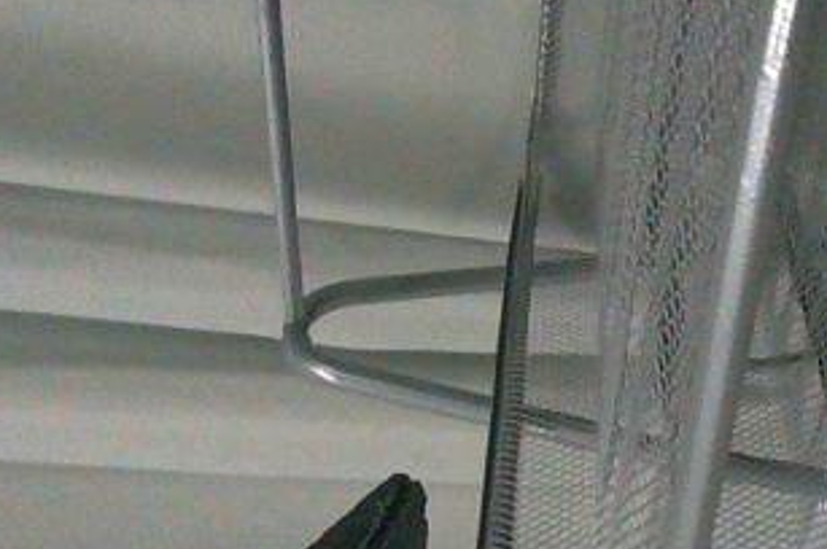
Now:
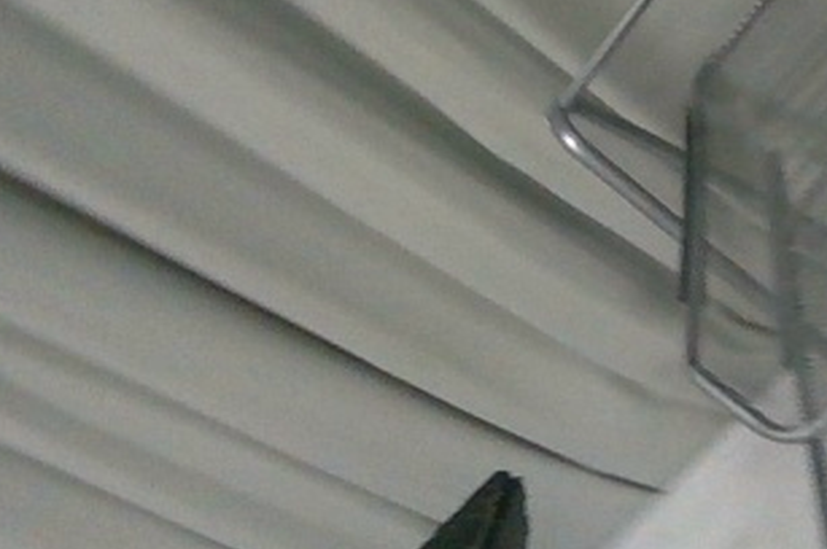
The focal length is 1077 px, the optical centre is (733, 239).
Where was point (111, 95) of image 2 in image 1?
out of view
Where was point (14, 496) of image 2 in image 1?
out of view
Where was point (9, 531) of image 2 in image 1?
out of view
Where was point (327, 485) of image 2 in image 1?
out of view
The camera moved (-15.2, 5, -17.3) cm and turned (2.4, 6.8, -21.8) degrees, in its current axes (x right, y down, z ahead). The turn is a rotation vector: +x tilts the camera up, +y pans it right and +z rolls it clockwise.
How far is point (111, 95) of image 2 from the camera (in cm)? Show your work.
In image 1: out of view, so can't triangulate
Depth ≈ 59.8 cm
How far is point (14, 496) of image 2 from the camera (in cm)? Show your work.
In image 1: out of view, so can't triangulate
Depth ≈ 74.8 cm
